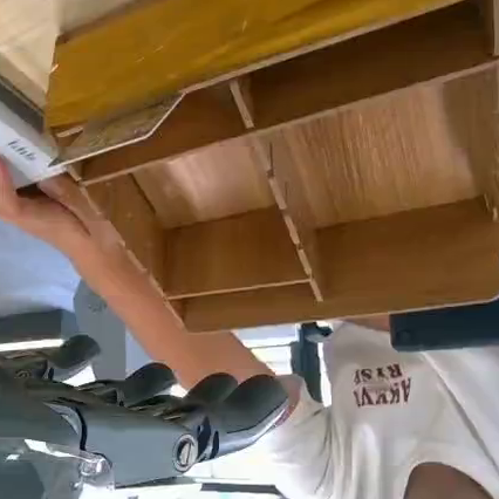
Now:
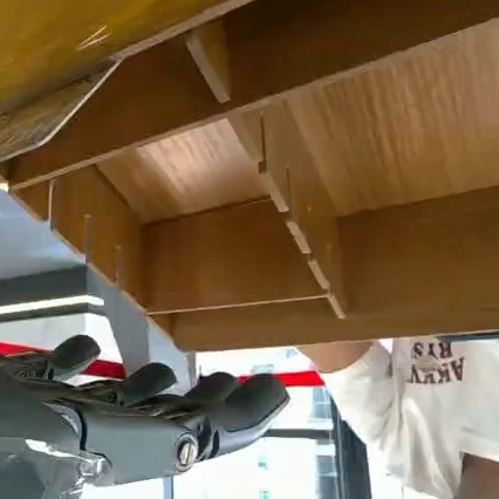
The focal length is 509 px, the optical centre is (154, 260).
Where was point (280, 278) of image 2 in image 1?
[272, 270]
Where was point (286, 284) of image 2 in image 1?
[277, 274]
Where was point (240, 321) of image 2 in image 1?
[240, 307]
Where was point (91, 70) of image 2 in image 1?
[165, 99]
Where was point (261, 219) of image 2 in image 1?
[260, 225]
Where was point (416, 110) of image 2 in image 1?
[375, 147]
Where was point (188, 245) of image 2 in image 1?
[201, 245]
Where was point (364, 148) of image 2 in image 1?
[339, 174]
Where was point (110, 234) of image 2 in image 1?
[142, 232]
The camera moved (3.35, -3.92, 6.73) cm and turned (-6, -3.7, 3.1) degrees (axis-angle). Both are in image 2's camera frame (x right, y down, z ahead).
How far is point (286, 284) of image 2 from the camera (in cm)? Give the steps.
Match in image 1: (277, 274)
Lens distortion: small
Corrected for the turn = (277, 274) rotated by (6, 3.7, -3.1) degrees = (312, 213)
Parallax in y = 213 - 284 = -71 px
Pixels from centre = 213 - 260 = -47 px
Depth = (focal length * move down - pixels from centre * move ahead) / parallax = (509 * (-3.92) - (-47) * 6.73) / (-71) = (-1995.28 - (-316.31)) / (-71) = -1678.97 / (-71) = 23.6 cm
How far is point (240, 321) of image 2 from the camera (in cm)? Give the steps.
Match in image 1: (240, 307)
Lens distortion: small
Corrected for the turn = (240, 307) rotated by (6, 3.7, -3.1) degrees = (275, 248)
Parallax in y = 248 - 321 = -73 px
Pixels from centre = 248 - 260 = -12 px
Depth = (focal length * move down - pixels from centre * move ahead) / parallax = (509 * (-3.92) - (-12) * 6.73) / (-73) = (-1995.28 - (-80.76)) / (-73) = -1914.52 / (-73) = 26.2 cm
